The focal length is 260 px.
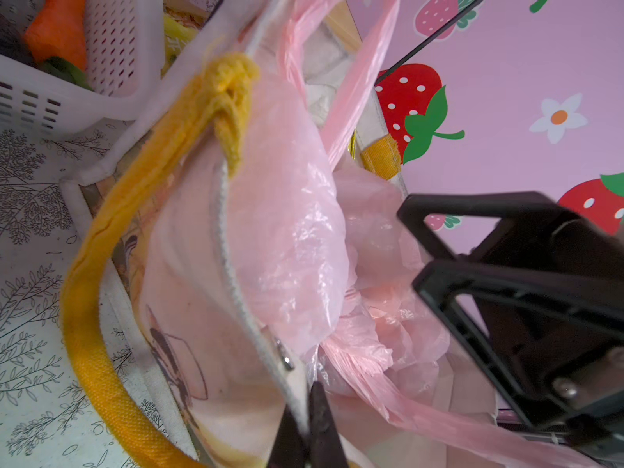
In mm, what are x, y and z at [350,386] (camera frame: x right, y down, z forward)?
(23, 83, 150)

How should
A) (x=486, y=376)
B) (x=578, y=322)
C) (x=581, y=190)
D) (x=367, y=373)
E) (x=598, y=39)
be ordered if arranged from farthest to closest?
(x=581, y=190)
(x=598, y=39)
(x=367, y=373)
(x=486, y=376)
(x=578, y=322)

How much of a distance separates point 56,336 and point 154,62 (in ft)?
0.674

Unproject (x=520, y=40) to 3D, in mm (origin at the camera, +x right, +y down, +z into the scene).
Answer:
(316, -272, 414)

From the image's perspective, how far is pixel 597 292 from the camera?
0.282ft

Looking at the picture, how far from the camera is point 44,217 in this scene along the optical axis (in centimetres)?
20.5

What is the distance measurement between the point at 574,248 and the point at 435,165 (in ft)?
1.401

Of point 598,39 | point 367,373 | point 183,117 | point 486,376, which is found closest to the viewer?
point 183,117

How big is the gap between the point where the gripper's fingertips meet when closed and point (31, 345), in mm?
213

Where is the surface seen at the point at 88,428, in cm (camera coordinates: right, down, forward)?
(-16.5, 13.4, 18.4)

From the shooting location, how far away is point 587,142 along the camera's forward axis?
402mm

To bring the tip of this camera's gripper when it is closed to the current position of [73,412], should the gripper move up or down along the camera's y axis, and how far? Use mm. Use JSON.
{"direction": "down", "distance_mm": 66}

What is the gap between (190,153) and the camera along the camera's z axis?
0.229 feet

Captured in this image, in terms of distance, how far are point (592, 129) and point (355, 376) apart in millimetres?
512

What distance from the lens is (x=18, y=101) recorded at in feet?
0.530

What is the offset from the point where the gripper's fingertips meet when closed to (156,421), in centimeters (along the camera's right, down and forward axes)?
(-13.1, 9.5, 12.4)

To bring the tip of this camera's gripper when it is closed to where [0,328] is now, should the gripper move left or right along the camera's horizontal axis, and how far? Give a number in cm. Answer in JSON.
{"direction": "left", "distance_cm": 20.7}

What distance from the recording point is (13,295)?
0.586 feet

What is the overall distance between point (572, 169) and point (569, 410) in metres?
0.469

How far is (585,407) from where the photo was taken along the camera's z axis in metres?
0.095

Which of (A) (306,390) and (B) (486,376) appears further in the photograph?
(B) (486,376)

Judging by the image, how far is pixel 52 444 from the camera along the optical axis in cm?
16.9

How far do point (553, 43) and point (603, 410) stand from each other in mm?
500

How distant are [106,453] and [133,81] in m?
0.260

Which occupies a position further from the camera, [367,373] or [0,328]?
[0,328]

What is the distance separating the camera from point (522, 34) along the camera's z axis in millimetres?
412

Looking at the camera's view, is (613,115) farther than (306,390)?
Yes
